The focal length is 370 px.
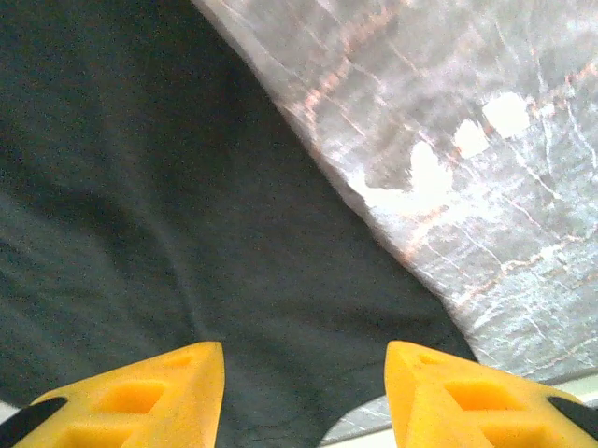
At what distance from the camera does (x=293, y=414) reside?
0.649 feet

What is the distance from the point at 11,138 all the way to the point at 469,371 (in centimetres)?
15.8

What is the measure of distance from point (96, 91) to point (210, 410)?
10.2cm

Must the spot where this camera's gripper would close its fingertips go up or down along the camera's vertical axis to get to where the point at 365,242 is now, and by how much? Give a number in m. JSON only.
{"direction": "up", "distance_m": 0.027}

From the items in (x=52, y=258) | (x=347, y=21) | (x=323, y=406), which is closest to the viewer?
(x=347, y=21)

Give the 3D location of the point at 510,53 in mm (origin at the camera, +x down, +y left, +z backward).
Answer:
(-46, -57, -100)

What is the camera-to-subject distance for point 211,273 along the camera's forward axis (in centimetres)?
15.2

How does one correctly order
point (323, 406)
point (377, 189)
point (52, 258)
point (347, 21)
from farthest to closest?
point (323, 406) → point (52, 258) → point (377, 189) → point (347, 21)

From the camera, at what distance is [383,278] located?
145 millimetres

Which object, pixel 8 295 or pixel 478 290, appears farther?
pixel 8 295

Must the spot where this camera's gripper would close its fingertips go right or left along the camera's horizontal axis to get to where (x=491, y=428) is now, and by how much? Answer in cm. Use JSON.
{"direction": "right", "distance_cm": 2.9}

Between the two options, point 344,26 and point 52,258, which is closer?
point 344,26

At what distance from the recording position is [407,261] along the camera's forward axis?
0.140 m

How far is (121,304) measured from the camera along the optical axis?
166 mm

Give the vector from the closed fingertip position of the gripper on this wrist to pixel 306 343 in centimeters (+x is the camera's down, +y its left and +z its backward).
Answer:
(2.2, -0.1, -7.7)

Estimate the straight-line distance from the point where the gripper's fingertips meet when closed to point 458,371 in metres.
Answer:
0.037

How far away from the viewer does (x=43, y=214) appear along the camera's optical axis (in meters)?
0.143

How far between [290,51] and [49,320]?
6.79 inches

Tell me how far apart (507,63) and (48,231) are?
0.573ft

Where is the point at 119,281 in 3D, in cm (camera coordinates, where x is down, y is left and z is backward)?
(2.6, 8.0, -15.8)

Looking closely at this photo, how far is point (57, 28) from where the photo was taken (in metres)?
0.107

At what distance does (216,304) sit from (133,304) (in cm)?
3.9

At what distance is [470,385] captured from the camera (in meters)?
0.071

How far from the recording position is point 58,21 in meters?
0.106

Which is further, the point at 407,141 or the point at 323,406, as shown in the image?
the point at 323,406

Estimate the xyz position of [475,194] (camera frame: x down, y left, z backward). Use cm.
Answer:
(-0.9, -5.8, -12.3)

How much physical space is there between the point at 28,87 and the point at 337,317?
14.1 centimetres
